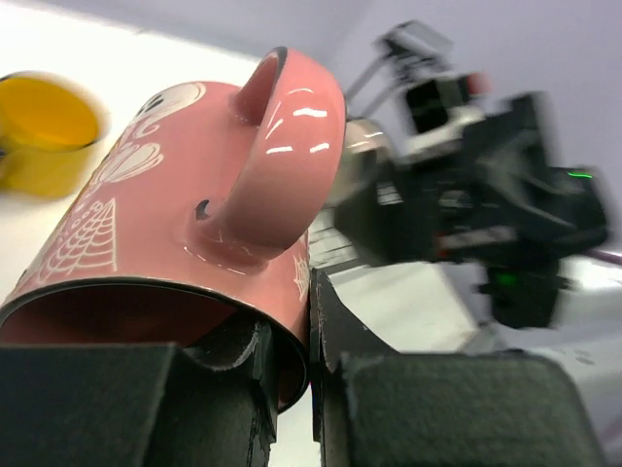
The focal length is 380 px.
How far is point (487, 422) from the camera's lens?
1.19 inches

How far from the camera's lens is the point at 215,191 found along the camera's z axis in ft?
0.351

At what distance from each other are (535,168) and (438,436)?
24.5 centimetres

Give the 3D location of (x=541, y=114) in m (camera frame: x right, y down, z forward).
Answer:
(0.145, -0.079, 0.242)

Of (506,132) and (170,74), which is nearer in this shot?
(506,132)

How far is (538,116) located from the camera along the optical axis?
0.240m

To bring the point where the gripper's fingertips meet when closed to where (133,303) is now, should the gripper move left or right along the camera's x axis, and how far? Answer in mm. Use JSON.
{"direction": "left", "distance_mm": 59}

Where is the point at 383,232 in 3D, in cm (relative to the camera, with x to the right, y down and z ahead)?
(4.9, -0.3, 27.8)

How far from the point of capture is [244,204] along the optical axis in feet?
0.270

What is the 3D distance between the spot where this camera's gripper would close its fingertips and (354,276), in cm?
46.8

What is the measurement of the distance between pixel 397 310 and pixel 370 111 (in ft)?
1.682

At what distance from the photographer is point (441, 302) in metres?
0.739

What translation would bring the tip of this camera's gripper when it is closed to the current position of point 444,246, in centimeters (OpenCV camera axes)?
(9.9, -1.7, 12.0)

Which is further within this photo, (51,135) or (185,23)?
(185,23)

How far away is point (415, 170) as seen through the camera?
0.312 m

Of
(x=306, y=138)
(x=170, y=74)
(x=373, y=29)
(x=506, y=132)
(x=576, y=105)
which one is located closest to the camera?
(x=306, y=138)

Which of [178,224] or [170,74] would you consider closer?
[178,224]

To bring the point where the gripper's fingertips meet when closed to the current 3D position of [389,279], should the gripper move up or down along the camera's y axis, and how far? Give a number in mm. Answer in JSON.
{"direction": "down", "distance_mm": 51}

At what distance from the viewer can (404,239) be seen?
0.282 m

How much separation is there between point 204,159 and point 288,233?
0.046m

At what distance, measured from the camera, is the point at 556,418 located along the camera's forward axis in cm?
3.0

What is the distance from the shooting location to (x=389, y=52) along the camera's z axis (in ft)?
2.039

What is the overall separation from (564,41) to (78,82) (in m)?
0.772

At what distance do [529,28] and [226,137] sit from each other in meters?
0.783

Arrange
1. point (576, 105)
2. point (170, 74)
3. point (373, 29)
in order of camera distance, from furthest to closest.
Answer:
point (373, 29) → point (576, 105) → point (170, 74)

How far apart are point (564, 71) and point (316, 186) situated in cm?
77.9

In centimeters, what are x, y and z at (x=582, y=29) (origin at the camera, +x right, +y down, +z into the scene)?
(45.2, -35.1, 63.8)
